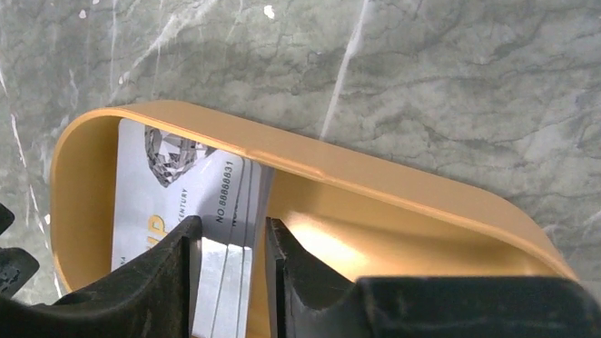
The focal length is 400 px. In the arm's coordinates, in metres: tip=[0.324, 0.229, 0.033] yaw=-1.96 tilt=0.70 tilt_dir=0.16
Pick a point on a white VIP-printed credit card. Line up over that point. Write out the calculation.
White VIP-printed credit card: at (182, 180)
Spot straight below the gripper: (234, 228)
Gap right in the image ≈ -0.019 m
Gap up in the image ≈ 0.017 m
Image right, in the arm's axes = (cos(yaw), sin(yaw)) = (cos(-1.96), sin(-1.96)) = (-0.379, -0.925)
Image up, in the arm's axes = (-sin(yaw), cos(yaw)) = (0.925, -0.379)
Move = gap right × image right + gap up × image up = -0.019 × (-0.379, -0.925) + 0.017 × (0.925, -0.379) = (0.023, 0.011) m
Goal = tip + move = (0.324, 0.229) + (0.023, 0.011) = (0.347, 0.240) m
Distance to move = √(0.023² + 0.011²) = 0.025 m
Already lined up (within 0.02 m)? 0.025 ≥ 0.02, so no
